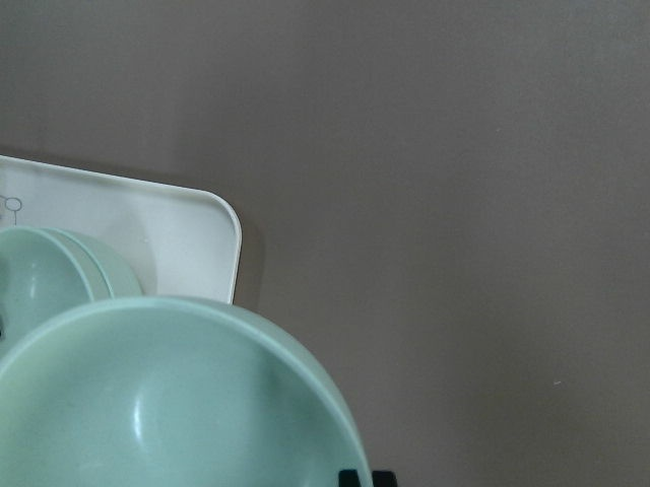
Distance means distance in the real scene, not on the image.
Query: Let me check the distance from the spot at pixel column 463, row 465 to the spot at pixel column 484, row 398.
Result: 5.1 cm.
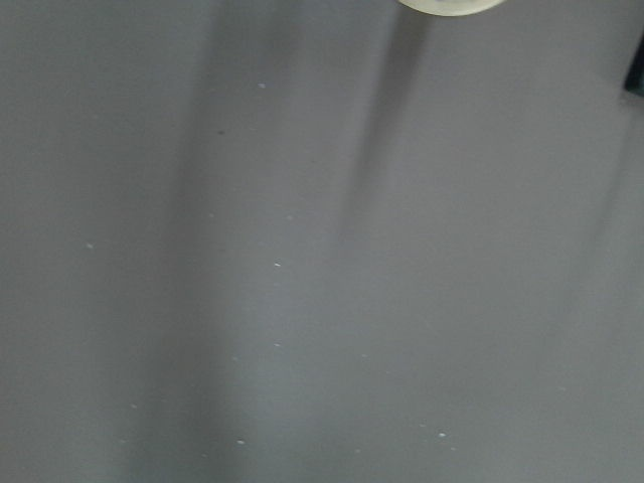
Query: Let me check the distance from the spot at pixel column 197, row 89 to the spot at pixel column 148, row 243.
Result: 11.8 cm.
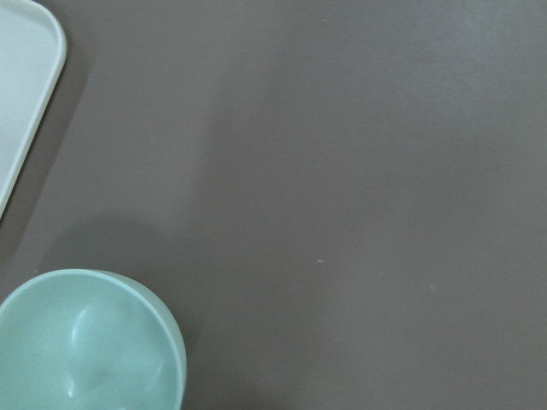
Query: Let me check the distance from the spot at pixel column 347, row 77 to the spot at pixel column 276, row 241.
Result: 12.7 cm.
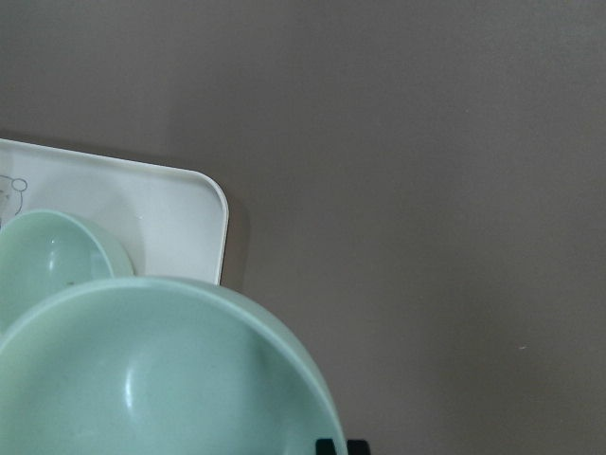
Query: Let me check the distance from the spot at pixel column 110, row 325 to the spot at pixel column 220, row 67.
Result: 24.1 cm.
